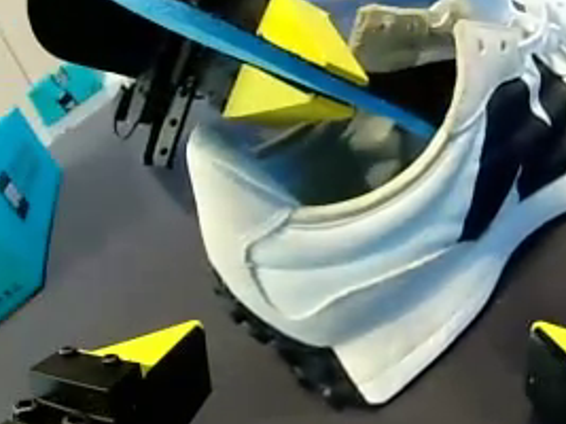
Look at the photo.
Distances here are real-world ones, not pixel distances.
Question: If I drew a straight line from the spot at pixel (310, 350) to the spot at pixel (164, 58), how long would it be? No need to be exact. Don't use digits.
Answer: six inches

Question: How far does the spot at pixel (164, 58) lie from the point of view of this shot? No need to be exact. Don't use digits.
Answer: seven inches

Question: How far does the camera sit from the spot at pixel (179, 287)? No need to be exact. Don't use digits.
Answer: twelve inches

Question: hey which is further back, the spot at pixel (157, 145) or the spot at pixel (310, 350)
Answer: the spot at pixel (157, 145)

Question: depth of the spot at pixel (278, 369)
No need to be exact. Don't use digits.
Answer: nine inches

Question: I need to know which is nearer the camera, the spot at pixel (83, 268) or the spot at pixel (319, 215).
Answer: the spot at pixel (319, 215)

